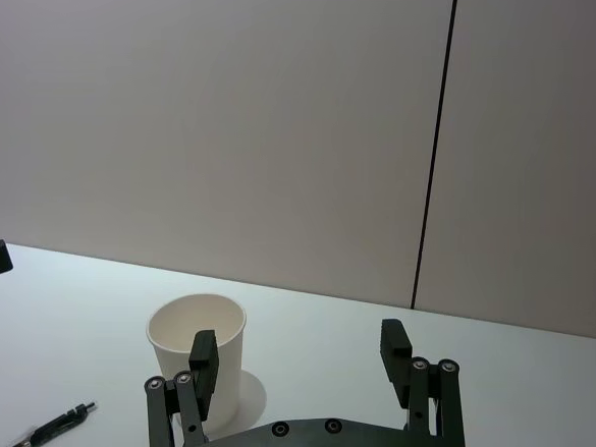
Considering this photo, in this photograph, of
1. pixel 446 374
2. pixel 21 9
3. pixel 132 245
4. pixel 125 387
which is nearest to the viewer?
pixel 446 374

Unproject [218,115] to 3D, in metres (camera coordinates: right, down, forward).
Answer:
(-0.104, -0.141, 0.520)

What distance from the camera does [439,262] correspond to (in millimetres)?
533

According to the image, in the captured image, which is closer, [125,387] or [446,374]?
[446,374]

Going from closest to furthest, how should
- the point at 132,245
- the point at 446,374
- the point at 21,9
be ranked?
the point at 446,374
the point at 21,9
the point at 132,245

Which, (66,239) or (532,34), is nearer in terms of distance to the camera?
(532,34)

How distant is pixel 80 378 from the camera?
16.56 inches

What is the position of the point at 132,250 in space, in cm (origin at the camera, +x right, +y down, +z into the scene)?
(-26.4, 4.4, 63.9)

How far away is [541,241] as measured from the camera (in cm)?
49.1

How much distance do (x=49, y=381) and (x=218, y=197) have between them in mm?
296

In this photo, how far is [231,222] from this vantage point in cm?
58.4

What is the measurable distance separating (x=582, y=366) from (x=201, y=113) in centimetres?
55.9

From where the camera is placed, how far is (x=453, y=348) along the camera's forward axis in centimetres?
49.4

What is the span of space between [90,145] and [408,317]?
509 mm

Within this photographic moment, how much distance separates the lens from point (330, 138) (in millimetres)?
506

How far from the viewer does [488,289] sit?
530 millimetres

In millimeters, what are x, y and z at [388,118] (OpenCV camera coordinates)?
(108, -126, 481)

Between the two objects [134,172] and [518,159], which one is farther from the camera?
[134,172]

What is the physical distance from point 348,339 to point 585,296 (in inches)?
11.80

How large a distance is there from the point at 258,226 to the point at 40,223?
1.222 feet

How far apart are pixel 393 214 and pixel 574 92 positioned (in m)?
0.233

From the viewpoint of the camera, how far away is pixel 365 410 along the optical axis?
15.92 inches

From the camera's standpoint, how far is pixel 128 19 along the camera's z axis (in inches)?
19.04
